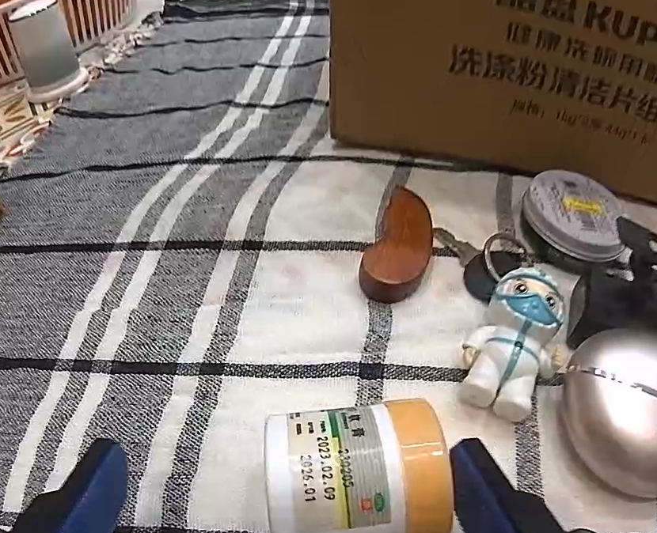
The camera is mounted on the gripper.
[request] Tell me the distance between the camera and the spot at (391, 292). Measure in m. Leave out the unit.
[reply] 0.168
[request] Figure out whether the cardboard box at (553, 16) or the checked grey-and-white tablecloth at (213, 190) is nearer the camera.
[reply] cardboard box
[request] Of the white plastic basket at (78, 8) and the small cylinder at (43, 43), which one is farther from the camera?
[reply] white plastic basket
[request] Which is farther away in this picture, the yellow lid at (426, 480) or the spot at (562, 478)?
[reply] spot at (562, 478)
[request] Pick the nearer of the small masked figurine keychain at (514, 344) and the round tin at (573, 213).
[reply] small masked figurine keychain
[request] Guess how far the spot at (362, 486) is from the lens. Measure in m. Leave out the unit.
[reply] 0.091
